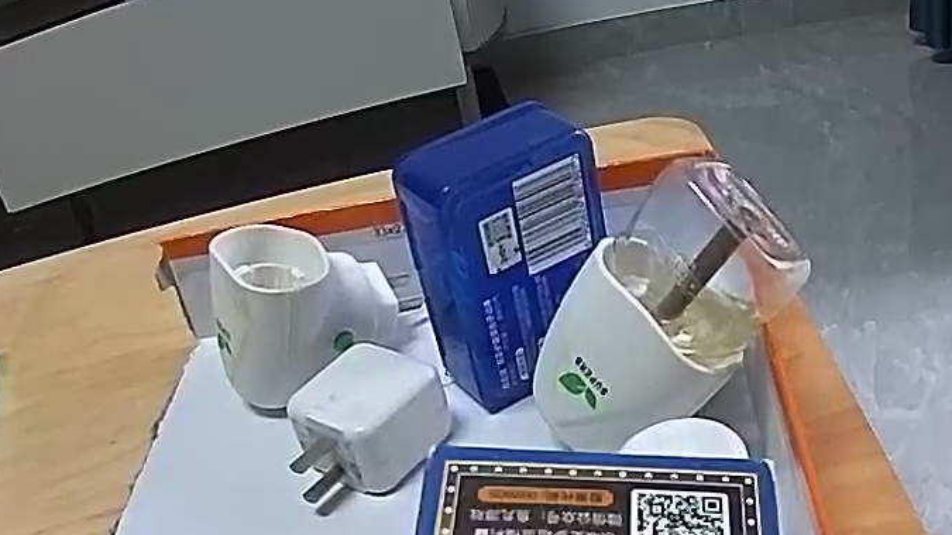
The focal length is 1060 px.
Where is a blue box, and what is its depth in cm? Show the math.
Position in the image: (497, 201)
Edge pixels: (421, 282), (603, 229)
Span in the image = √((603 - 421)² + (282 - 229)²) = 190 px
True span ≈ 6.2 cm
Depth = focal length · true span / span in the image = 1060 · 6.2 / 190 = 34.6 cm
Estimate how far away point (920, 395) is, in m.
0.930
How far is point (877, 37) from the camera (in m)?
1.638
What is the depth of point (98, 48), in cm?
107.4
